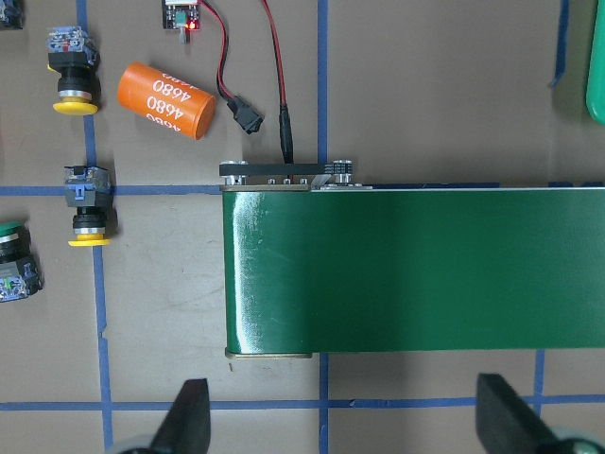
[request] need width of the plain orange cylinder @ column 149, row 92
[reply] Approximately 45 mm.
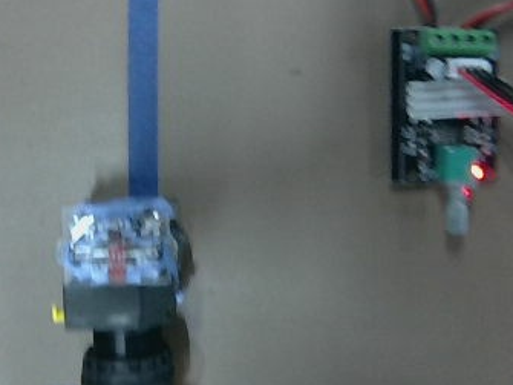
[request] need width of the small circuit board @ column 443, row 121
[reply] Approximately 33 mm.
